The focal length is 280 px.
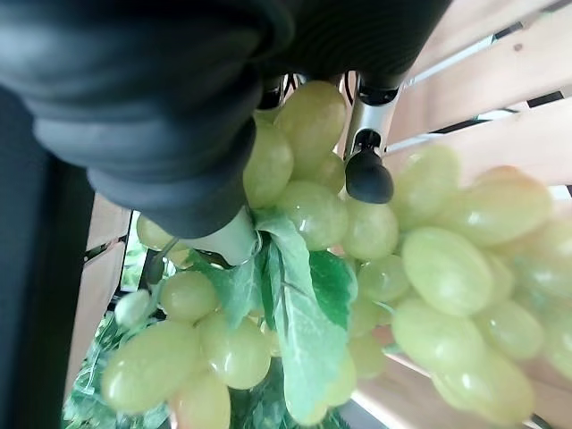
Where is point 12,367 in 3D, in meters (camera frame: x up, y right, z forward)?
(-0.034, -0.063, 0.067)

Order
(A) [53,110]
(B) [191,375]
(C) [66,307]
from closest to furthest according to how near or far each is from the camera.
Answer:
(A) [53,110] → (C) [66,307] → (B) [191,375]

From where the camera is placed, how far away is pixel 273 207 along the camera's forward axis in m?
0.10

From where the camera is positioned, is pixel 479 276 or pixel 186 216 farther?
pixel 479 276

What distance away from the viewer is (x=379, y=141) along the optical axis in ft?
0.40

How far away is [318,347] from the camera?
0.315ft

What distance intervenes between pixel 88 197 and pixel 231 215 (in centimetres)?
4.2

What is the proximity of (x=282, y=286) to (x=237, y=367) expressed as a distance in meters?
0.04

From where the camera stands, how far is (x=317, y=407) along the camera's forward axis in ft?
0.33

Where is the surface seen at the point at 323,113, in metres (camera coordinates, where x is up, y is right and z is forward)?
(0.042, 0.019, 0.104)

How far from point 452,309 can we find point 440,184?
0.05 meters

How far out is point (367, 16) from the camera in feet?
0.21

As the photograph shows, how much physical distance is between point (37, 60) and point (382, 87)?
99mm

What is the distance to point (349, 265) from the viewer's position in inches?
4.37

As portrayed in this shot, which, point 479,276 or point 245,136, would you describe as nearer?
point 245,136

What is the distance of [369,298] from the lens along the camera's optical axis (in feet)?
0.41

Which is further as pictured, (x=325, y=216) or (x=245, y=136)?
(x=325, y=216)

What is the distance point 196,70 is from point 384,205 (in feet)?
0.30

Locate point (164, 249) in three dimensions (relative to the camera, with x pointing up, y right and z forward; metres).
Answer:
(-0.008, -0.041, 0.106)

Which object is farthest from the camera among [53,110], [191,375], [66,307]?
[191,375]

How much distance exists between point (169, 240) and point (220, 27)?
0.07 meters

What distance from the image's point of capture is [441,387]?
114 mm

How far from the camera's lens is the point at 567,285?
0.11 meters
